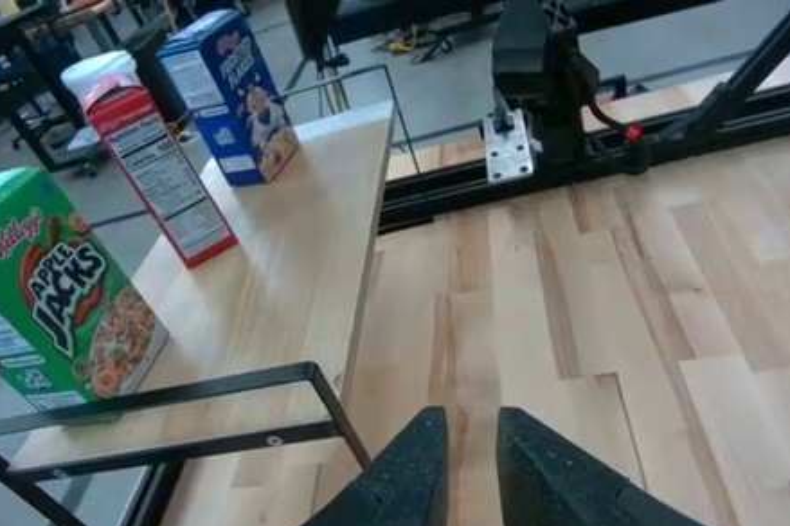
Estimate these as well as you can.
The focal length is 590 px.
After exchanging the two side halves of this picture, would the left half contain the blue cereal box near column 211, row 56? Answer: No
Once the photo is flipped top to bottom, which side of the frame holds the blue cereal box near column 211, row 56, right or left? Answer: Left
